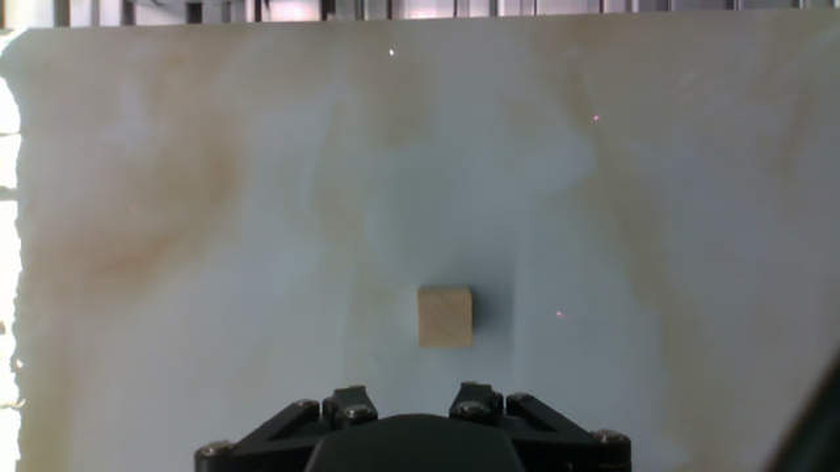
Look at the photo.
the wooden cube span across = 3.0 cm
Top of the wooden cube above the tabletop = 3.0 cm
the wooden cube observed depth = 33.0 cm
